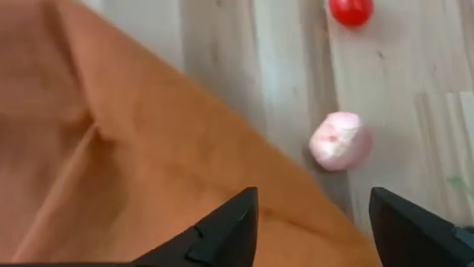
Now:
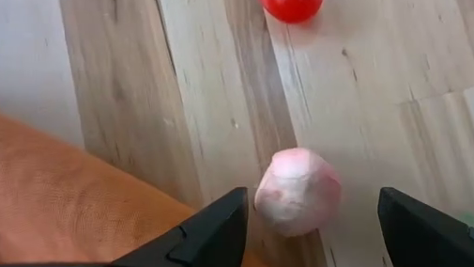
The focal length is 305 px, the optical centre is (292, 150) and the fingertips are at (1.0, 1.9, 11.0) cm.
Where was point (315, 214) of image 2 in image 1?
[354, 156]
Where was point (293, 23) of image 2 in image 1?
[348, 27]
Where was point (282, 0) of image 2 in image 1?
[345, 10]
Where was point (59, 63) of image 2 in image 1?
[172, 25]
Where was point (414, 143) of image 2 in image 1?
[421, 123]
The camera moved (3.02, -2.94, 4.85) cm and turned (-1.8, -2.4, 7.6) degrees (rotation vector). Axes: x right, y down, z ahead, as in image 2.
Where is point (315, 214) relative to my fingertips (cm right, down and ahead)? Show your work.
In image 1: (354, 156)
Lens distortion: small
Corrected for the turn = (354, 156) rotated by (1.8, 2.4, -7.6) degrees = (367, 137)
Parallax in y = 137 - 214 = -77 px
Pixels from centre = 137 - 150 = -13 px
Depth = (focal length * move down - pixels from centre * move ahead) / parallax = (305 * (-2.94) - (-13) * 4.85) / (-77) = (-896.7 - (-63.05)) / (-77) = -833.65 / (-77) = 10.8 cm
Right of the camera = (x - centre x) * depth / focal length = (315 - 292) * 10.8 / 305 = 0.8 cm
Down from the camera = (y - centre y) * depth / focal length = (214 - 150) * 10.8 / 305 = 2.3 cm
From the fingertips = (right, down, depth) - fingertips = (0.8, 2.3, 10.8) - (1.0, 1.9, 11.0) = (-0.2, 0.4, -0.2) cm
If I closed now, would that point be between the fingertips? yes
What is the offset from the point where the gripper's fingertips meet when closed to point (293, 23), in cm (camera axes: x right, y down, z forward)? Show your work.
In image 1: (348, 27)
Lens distortion: small
Corrected for the turn = (348, 27) rotated by (1.8, 2.4, -7.6) degrees = (344, 7)
Parallax in x = 344 - 293 = 51 px
Pixels from centre = 344 - 292 = 52 px
Depth = (focal length * move right - pixels from centre * move ahead) / parallax = (305 * 3.02 - 52 * 4.85) / 51 = (921.1 - 252.2) / 51 = 668.9 / 51 = 13.1 cm
Right of the camera = (x - centre x) * depth / focal length = (293 - 292) * 13.1 / 305 = 0.0 cm
Down from the camera = (y - centre y) * depth / focal length = (23 - 150) * 13.1 / 305 = -5.5 cm
From the fingertips = (right, down, depth) - fingertips = (0.0, -5.5, 13.1) - (1.0, 1.9, 11.0) = (-1.0, -7.4, 2.1) cm
If I closed now, would that point be between the fingertips? no
